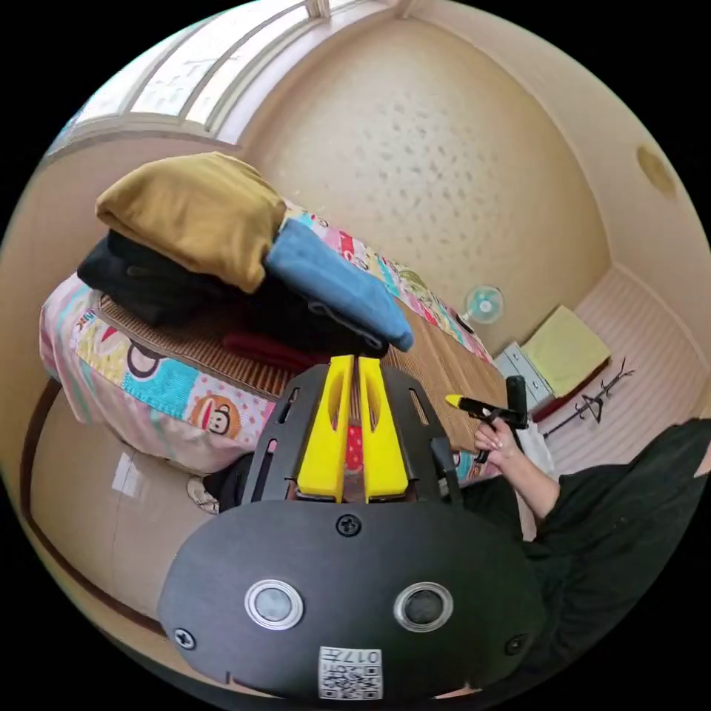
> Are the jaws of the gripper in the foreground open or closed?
Almost fully closed.
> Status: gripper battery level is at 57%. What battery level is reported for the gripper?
The reported gripper battery level is 57%.
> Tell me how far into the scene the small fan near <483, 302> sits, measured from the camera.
2.01m
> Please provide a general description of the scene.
The photo shows a room with a bed that has a cartoon-print cover, a slatted mat and a pile of folded clothes on it. A gripper is in the foreground, and a person in dark clothing holds a similar device at the right. A window, a small fan, a set of drawers and a dark coat stand are also visible.
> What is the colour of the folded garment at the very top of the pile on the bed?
The garment at the top of the pile is mustard yellow.
